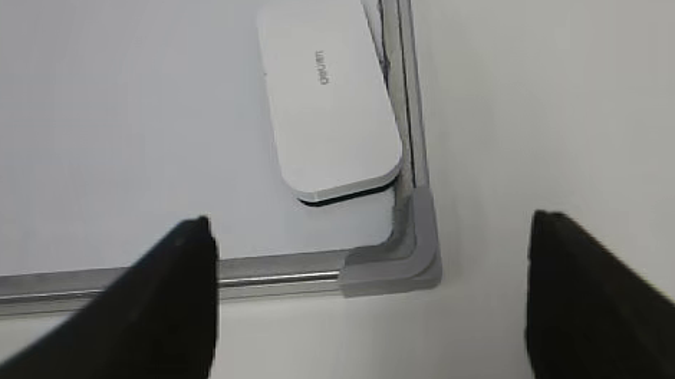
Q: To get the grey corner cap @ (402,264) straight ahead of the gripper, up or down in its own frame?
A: It's down in the gripper's frame.
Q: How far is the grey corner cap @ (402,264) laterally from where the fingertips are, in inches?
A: From here, 0.7in right.
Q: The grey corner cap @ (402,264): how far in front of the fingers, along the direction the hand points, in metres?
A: 0.170m.
